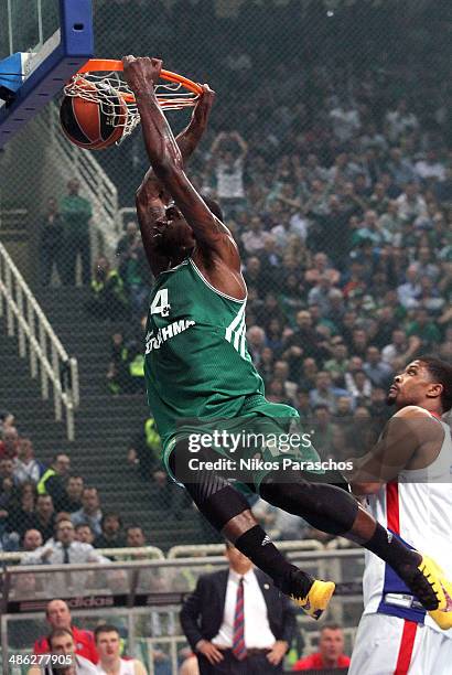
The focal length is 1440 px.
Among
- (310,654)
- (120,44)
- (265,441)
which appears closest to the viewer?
(265,441)

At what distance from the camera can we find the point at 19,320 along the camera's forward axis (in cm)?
1096

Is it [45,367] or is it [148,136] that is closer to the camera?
[148,136]

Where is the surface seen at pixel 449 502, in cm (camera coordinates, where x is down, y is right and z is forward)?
(72, 98, 631)

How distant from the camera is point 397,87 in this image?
41.8ft

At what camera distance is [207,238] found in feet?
19.9

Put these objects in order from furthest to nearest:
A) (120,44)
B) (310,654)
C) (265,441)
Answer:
(120,44) > (310,654) > (265,441)

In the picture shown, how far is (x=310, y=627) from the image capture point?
10.0 m

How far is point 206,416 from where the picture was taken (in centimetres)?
605

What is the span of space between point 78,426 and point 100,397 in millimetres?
333

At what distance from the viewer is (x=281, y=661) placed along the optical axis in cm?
909

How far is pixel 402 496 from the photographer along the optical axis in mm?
6262

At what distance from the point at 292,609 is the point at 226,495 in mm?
3620

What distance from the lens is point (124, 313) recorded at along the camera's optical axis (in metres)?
11.4

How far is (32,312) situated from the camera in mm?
11062

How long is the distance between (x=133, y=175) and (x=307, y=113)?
5.41 ft

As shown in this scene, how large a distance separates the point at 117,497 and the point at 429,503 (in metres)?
4.86

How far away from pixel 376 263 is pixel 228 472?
6.50 m

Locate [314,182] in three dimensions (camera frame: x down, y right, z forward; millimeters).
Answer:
(-1327, 760, 12344)

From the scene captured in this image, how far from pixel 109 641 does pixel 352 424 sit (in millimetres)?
3146

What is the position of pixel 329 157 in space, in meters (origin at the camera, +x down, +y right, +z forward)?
(-1.53, 0.88, 12.25)

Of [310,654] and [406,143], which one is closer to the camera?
[310,654]

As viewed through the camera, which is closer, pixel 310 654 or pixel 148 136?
pixel 148 136
